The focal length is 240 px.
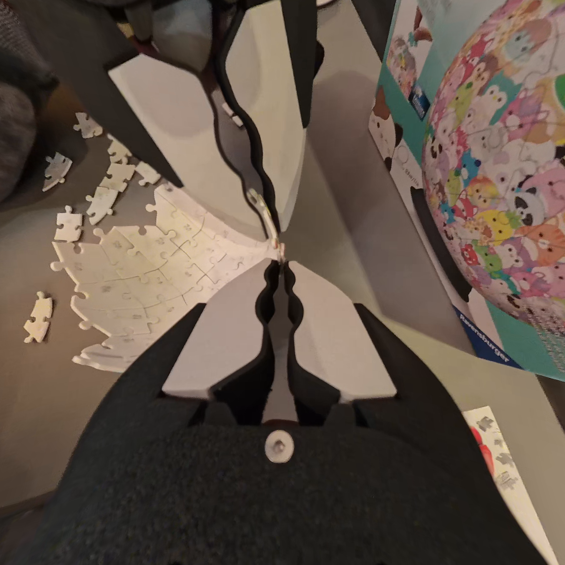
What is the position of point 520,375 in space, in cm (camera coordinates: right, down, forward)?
(15.3, 6.0, 15.3)

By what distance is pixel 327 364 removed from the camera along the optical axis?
0.071 m

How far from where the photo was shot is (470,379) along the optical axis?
0.516ft

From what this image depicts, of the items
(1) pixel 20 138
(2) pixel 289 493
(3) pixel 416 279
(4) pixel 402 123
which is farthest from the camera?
(1) pixel 20 138

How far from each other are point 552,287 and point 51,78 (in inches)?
13.51

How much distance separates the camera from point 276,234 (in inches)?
5.17

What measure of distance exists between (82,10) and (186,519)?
129mm

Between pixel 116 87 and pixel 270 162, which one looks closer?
pixel 116 87

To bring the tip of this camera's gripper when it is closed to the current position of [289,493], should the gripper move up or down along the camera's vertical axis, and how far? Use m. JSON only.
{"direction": "down", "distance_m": 0.049}

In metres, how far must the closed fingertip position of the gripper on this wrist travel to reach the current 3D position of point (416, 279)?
0.102

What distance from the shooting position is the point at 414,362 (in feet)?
0.236

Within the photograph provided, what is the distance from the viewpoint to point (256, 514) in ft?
0.133

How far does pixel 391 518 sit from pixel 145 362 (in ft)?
0.224

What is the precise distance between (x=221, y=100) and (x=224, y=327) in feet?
0.774

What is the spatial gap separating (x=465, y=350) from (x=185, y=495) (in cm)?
18.4

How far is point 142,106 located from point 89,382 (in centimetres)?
22.3

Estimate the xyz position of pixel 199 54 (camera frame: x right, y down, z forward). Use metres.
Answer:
(-0.034, -0.093, 0.097)

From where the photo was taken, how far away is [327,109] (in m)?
0.203

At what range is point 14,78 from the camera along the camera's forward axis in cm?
17.6

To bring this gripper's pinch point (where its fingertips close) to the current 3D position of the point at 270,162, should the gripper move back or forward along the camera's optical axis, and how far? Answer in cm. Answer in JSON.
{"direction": "back", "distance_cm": 3.1}

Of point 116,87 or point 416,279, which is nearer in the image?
point 116,87

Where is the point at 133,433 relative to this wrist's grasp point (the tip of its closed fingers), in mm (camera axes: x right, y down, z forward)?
(-34, 45, -89)

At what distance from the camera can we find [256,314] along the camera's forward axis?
8.9 cm

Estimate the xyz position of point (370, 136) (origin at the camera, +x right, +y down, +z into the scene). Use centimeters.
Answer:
(7.2, -11.9, 19.3)

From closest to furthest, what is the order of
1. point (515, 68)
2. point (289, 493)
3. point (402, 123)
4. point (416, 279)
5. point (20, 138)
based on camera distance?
point (289, 493) < point (515, 68) < point (402, 123) < point (416, 279) < point (20, 138)

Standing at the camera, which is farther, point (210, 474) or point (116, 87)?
point (116, 87)

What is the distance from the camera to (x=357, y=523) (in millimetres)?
40
